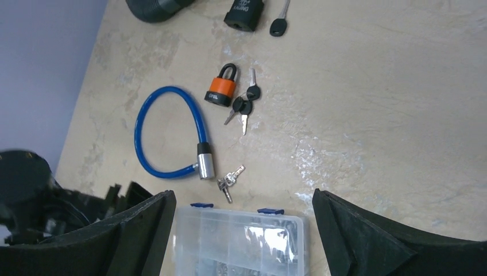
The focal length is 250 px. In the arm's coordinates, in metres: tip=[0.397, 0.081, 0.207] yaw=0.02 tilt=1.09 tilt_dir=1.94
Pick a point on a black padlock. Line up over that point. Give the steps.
Black padlock: at (242, 17)
Spot straight below the gripper: (331, 202)
Offset right in the image ≈ -0.102 m
Offset up in the image ≈ 0.285 m
Image right, in the arm's axes = (cos(yaw), sin(yaw)) = (cos(0.02), sin(0.02)) = (1.000, 0.020)
Image up, in the arm's axes = (-sin(yaw), cos(yaw)) = (-0.020, 1.000)
Move = offset right · image right + offset up · image up = -0.102 · (1.000, 0.020) + 0.285 · (-0.020, 1.000) = (-0.108, 0.283) m
Goal = tip + move = (0.397, 0.081) + (-0.108, 0.283) = (0.289, 0.364) m
Distance to move = √((-0.108)² + 0.283²) = 0.303 m
Lined up before moving (within 0.02 m)? 0.303 ≥ 0.02, so no
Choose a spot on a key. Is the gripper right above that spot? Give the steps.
Key: at (279, 24)
Spot straight below the gripper: (331, 202)
Offset right in the image ≈ -0.049 m
Offset up in the image ≈ 0.263 m
Image right, in the arm's axes = (cos(yaw), sin(yaw)) = (cos(0.02), sin(0.02)) = (1.000, 0.020)
Image up, in the arm's axes = (-sin(yaw), cos(yaw)) = (-0.020, 1.000)
Move = offset right · image right + offset up · image up = -0.049 · (1.000, 0.020) + 0.263 · (-0.020, 1.000) = (-0.054, 0.262) m
Goal = tip + move = (0.397, 0.081) + (-0.054, 0.262) = (0.343, 0.343) m
Distance to move = √((-0.054)² + 0.262²) = 0.268 m
Lined up (within 0.02 m)? 0.268 ≥ 0.02, so no
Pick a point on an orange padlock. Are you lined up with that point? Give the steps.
Orange padlock: at (219, 96)
Spot straight below the gripper: (331, 202)
Offset right in the image ≈ -0.156 m
Offset up in the image ≈ 0.167 m
Image right, in the arm's axes = (cos(yaw), sin(yaw)) = (cos(0.02), sin(0.02)) = (1.000, 0.020)
Image up, in the arm's axes = (-sin(yaw), cos(yaw)) = (-0.020, 1.000)
Move = offset right · image right + offset up · image up = -0.156 · (1.000, 0.020) + 0.167 · (-0.020, 1.000) = (-0.159, 0.164) m
Goal = tip + move = (0.397, 0.081) + (-0.159, 0.164) = (0.238, 0.245) m
Distance to move = √((-0.159)² + 0.164²) = 0.228 m
Lined up (within 0.02 m)? 0.228 ≥ 0.02, so no
